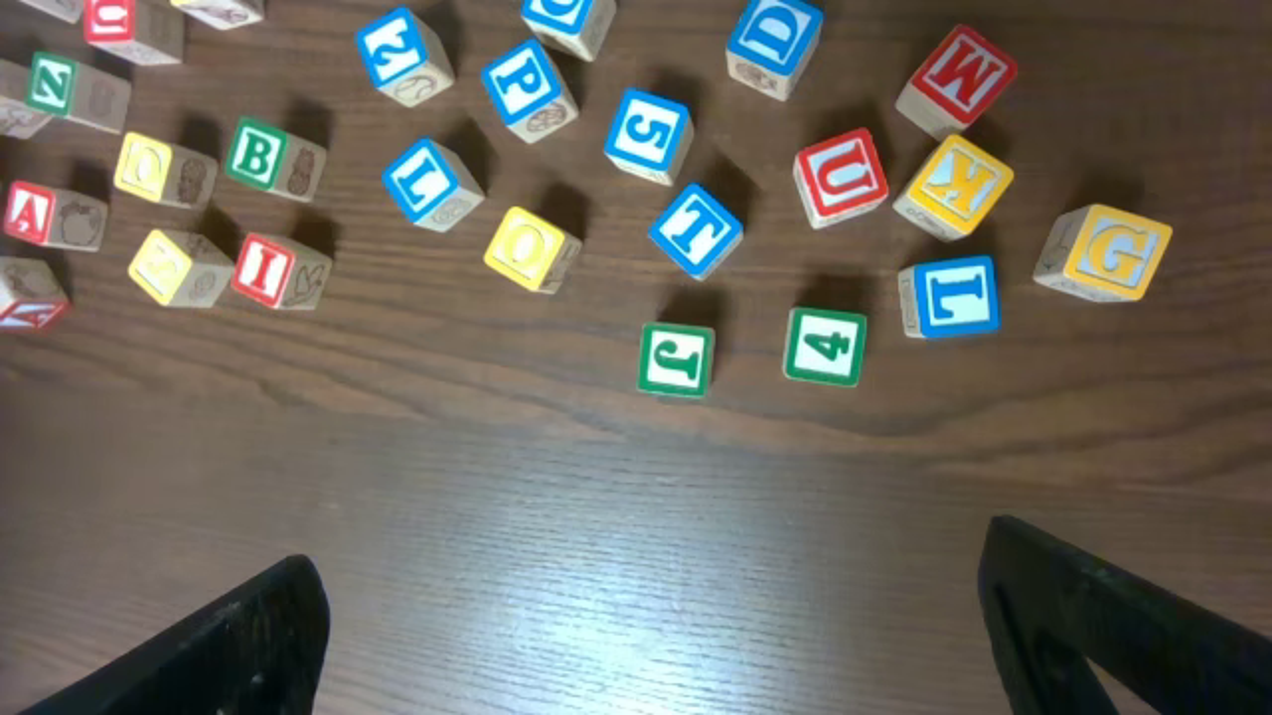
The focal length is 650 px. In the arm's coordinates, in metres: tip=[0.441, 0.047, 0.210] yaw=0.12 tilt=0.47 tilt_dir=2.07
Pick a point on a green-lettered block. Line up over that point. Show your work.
Green-lettered block: at (823, 360)
Going straight down, the gripper lands at: (715, 429)
Gap right in the image ≈ 0.046 m
Gap up in the image ≈ 0.034 m
Image right, in the arm's axes = (cos(yaw), sin(yaw)) = (cos(0.12), sin(0.12)) = (0.993, 0.120)
Image up, in the arm's axes = (-sin(yaw), cos(yaw)) = (-0.120, 0.993)
Move = gap right · image right + gap up · image up = 0.046 · (0.993, 0.120) + 0.034 · (-0.120, 0.993) = (0.042, 0.039) m
Goal = tip + move = (0.441, 0.047) + (0.042, 0.039) = (0.483, 0.086) m
Distance to move = √(0.042² + 0.039²) = 0.057 m
Lined up before moving (within 0.02 m)? 0.057 ≥ 0.02, so no
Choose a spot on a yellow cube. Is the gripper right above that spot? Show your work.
Yellow cube: at (951, 195)
Going straight down, the gripper lands at: (715, 429)
Gap right in the image ≈ 0.096 m
Gap up in the image ≈ 0.100 m
Image right, in the arm's axes = (cos(yaw), sin(yaw)) = (cos(0.12), sin(0.12)) = (0.993, 0.120)
Image up, in the arm's axes = (-sin(yaw), cos(yaw)) = (-0.120, 0.993)
Move = gap right · image right + gap up · image up = 0.096 · (0.993, 0.120) + 0.100 · (-0.120, 0.993) = (0.083, 0.111) m
Goal = tip + move = (0.441, 0.047) + (0.083, 0.111) = (0.524, 0.158) m
Distance to move = √(0.083² + 0.111²) = 0.139 m
Lined up (within 0.02 m)? 0.139 ≥ 0.02, so no
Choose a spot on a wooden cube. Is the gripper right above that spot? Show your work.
Wooden cube: at (183, 271)
Going straight down, the gripper lands at: (715, 429)
Gap right in the image ≈ -0.268 m
Gap up in the image ≈ 0.077 m
Image right, in the arm's axes = (cos(yaw), sin(yaw)) = (cos(0.12), sin(0.12)) = (0.993, 0.120)
Image up, in the arm's axes = (-sin(yaw), cos(yaw)) = (-0.120, 0.993)
Move = gap right · image right + gap up · image up = -0.268 · (0.993, 0.120) + 0.077 · (-0.120, 0.993) = (-0.275, 0.044) m
Goal = tip + move = (0.441, 0.047) + (-0.275, 0.044) = (0.166, 0.091) m
Distance to move = √((-0.275)² + 0.044²) = 0.278 m
Lined up (within 0.02 m)? 0.278 ≥ 0.02, so no
